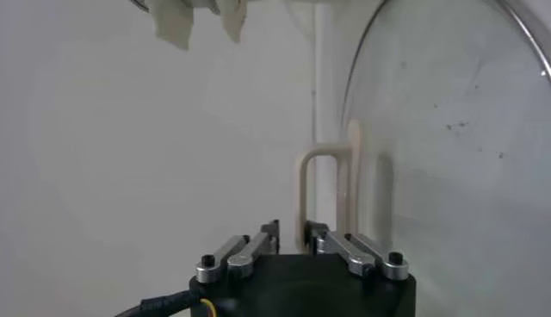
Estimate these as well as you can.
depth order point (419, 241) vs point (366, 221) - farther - point (366, 221)
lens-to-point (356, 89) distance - 29 centimetres
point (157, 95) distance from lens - 58 centimetres
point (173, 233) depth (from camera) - 64 centimetres
